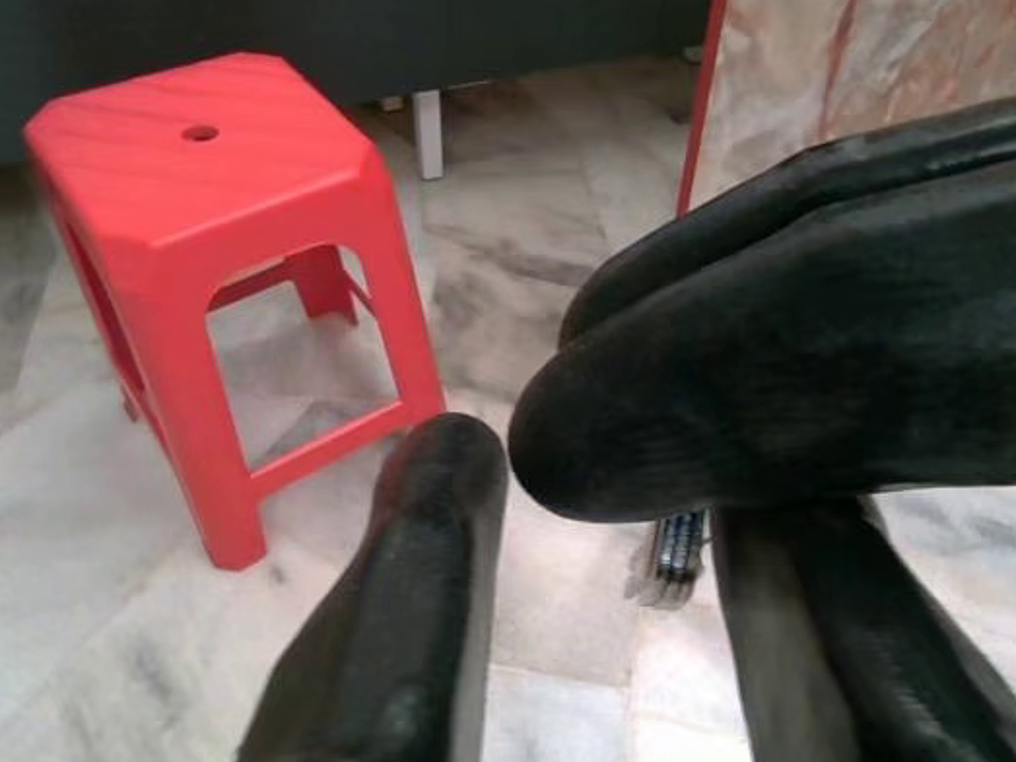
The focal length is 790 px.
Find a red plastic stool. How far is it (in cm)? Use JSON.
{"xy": [203, 173], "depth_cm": 72.4}
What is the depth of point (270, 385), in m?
1.15
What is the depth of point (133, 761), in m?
0.84
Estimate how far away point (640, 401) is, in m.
0.07
